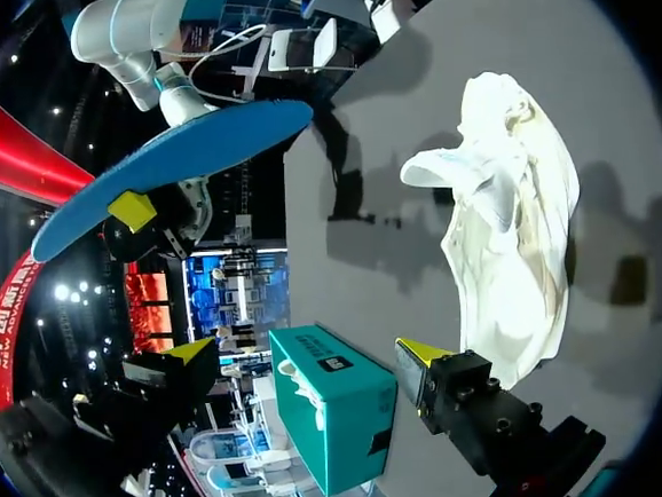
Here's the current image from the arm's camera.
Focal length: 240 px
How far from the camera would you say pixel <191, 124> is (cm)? 10.9 centimetres
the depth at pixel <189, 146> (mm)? 122 millimetres
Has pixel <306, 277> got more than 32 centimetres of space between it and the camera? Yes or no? Yes
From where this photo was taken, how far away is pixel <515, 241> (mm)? 110 millimetres
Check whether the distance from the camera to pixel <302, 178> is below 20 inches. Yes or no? No
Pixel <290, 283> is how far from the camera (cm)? 91.3 centimetres
